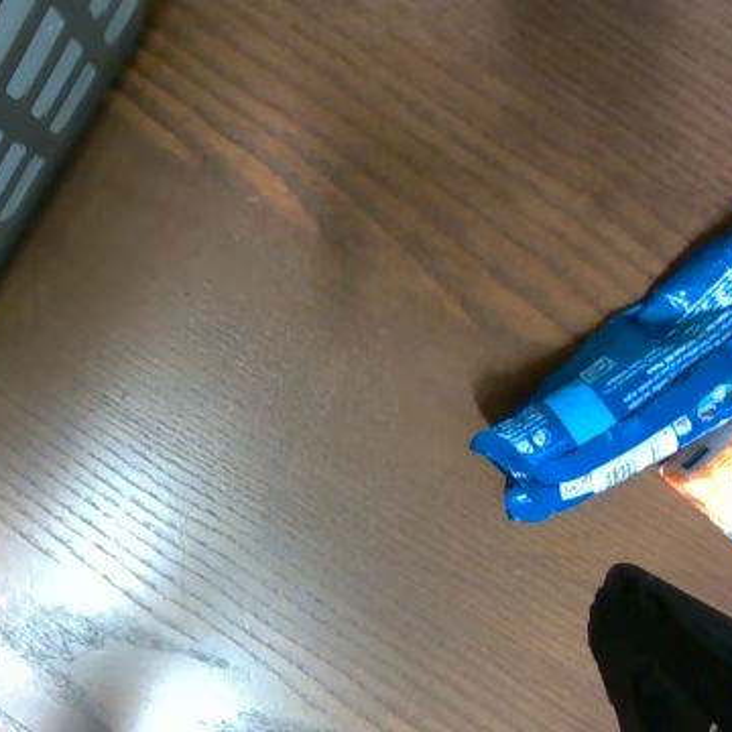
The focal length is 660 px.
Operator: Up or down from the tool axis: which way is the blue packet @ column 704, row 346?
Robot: down
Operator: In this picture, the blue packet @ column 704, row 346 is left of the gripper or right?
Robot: right
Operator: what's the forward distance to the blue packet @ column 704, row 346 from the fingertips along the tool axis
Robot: 16.3 cm
